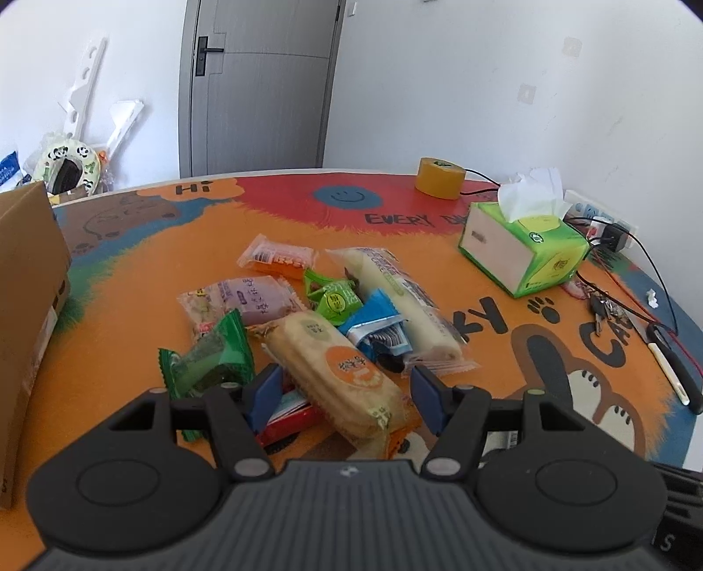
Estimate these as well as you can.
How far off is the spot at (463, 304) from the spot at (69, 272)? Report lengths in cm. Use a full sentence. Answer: A straight line from the spot at (69, 272) to the spot at (463, 304) would be 37.3 cm long.
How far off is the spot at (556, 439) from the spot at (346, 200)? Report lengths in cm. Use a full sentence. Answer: A straight line from the spot at (346, 200) to the spot at (556, 439) would be 40.5 cm long.
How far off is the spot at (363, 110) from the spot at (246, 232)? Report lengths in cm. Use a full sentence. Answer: A straight line from the spot at (246, 232) to the spot at (363, 110) would be 137.4 cm long.
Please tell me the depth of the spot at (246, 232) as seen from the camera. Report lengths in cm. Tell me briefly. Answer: The depth of the spot at (246, 232) is 32.4 cm.
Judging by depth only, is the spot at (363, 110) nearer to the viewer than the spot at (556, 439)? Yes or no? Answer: no
